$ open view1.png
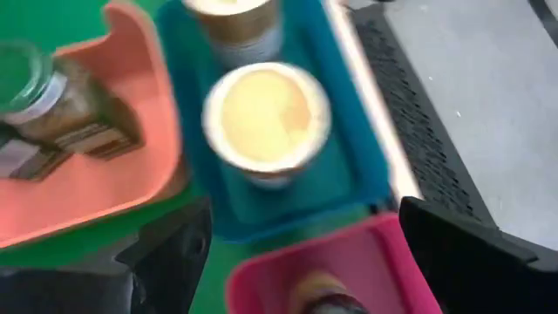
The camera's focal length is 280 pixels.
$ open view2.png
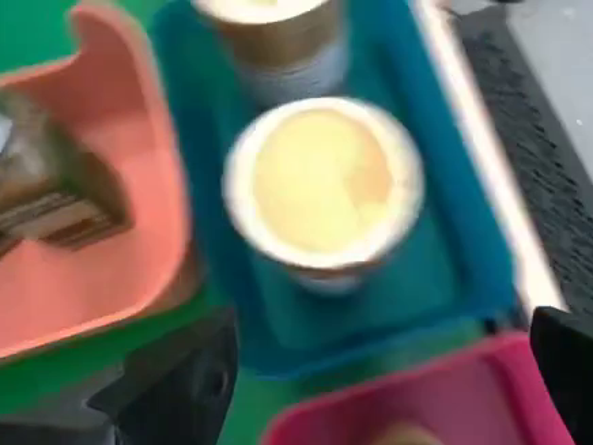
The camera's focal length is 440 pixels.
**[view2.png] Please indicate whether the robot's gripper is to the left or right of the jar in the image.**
right

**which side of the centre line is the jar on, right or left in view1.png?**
left

